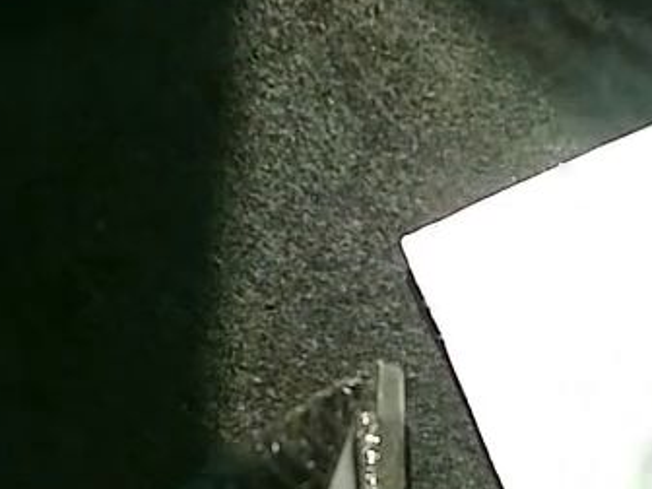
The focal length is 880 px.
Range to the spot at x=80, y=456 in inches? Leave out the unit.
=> 7.0
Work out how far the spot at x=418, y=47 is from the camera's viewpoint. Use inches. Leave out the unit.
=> 6.0
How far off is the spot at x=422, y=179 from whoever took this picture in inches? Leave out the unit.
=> 6.1
